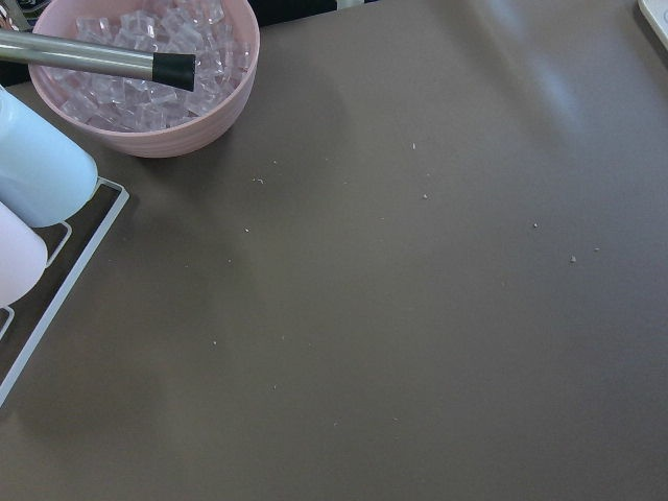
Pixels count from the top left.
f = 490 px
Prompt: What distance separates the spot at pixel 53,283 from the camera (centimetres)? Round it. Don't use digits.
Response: forty-four centimetres

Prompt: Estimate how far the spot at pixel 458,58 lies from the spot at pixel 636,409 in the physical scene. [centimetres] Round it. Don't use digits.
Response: forty-one centimetres

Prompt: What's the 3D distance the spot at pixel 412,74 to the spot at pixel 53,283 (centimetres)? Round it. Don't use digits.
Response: forty-three centimetres

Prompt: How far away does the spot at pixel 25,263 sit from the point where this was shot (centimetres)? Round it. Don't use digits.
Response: thirty-five centimetres

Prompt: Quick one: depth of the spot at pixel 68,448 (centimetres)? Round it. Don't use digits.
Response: forty centimetres

